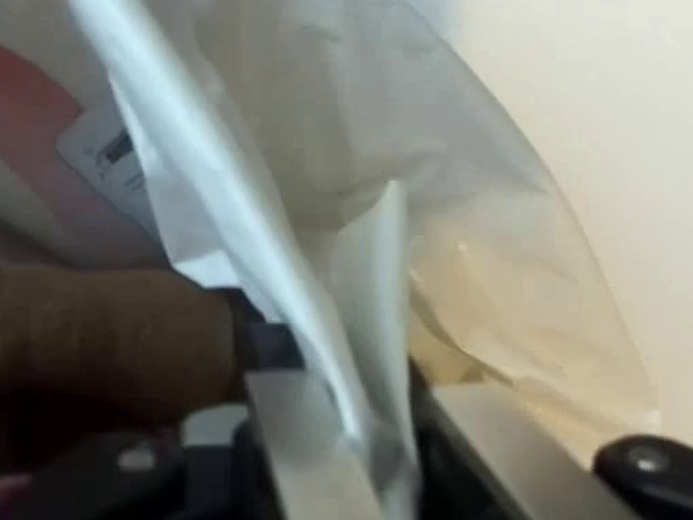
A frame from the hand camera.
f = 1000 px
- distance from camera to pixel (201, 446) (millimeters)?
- around 128 mm
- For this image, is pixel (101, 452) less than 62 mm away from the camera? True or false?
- false
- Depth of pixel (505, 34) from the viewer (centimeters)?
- around 28.4 cm
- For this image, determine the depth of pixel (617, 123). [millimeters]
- around 306 mm
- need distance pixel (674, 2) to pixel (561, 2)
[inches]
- around 1.4 in
